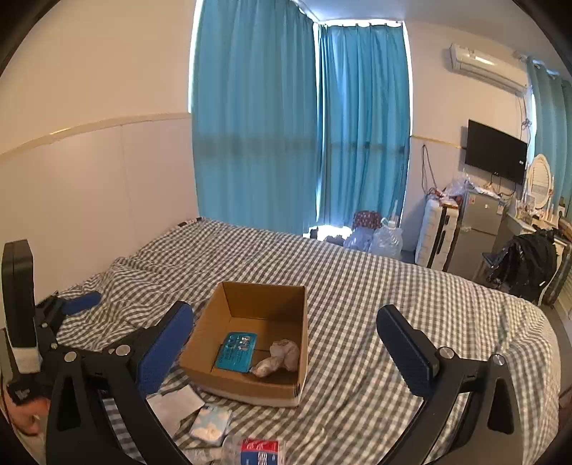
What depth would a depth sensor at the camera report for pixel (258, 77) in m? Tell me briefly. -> Maybe 1.091m.
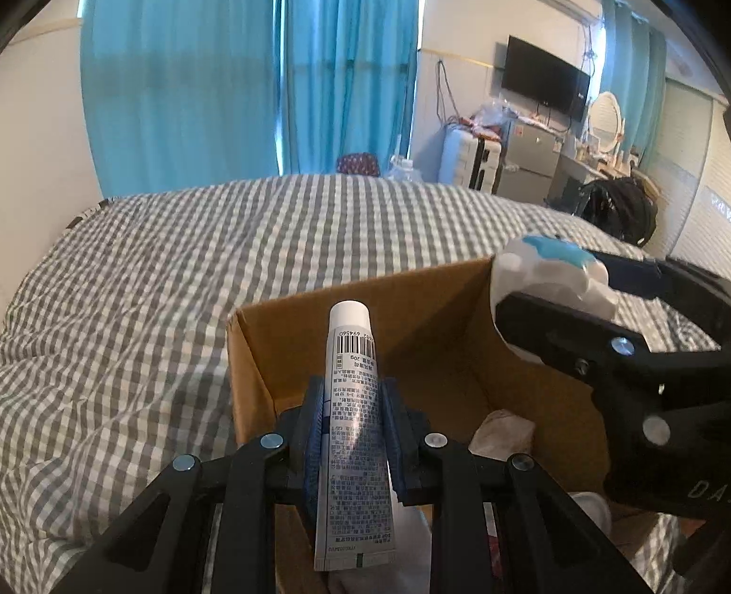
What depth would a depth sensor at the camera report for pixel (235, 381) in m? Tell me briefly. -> Maybe 0.117m.
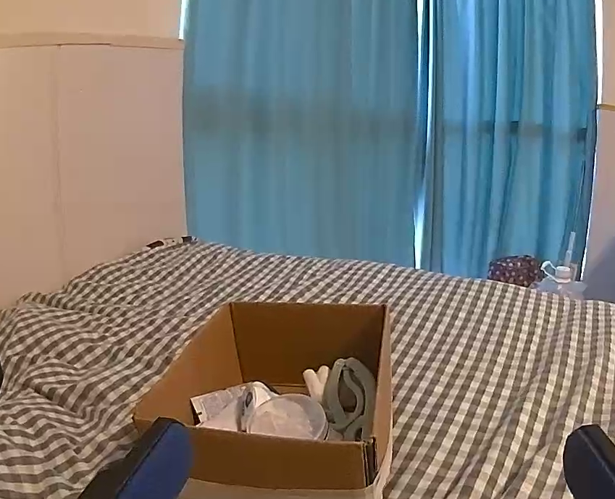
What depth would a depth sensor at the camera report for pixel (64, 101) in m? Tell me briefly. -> Maybe 0.741m.
